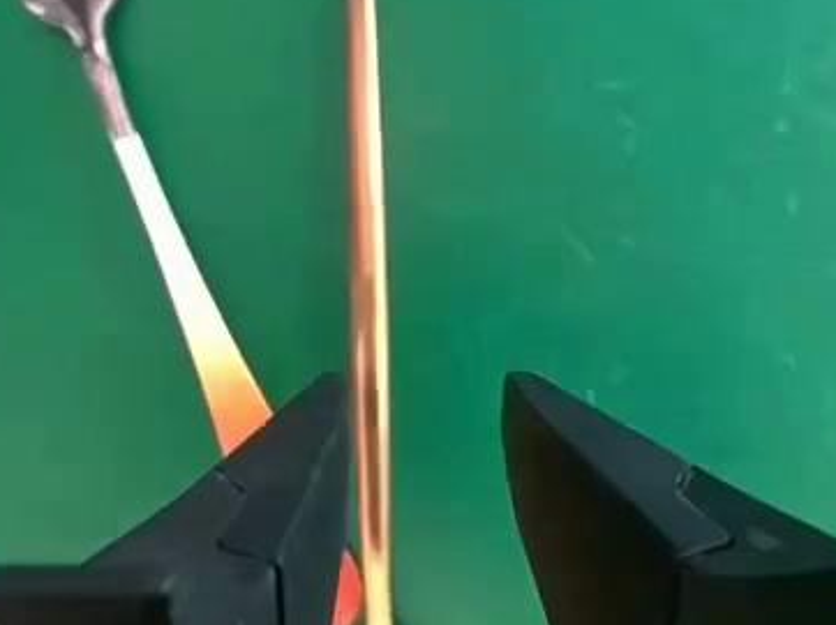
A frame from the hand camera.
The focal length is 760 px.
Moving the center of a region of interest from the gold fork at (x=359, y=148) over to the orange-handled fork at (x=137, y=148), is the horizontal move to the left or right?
Left
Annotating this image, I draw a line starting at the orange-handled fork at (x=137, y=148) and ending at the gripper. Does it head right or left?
Right
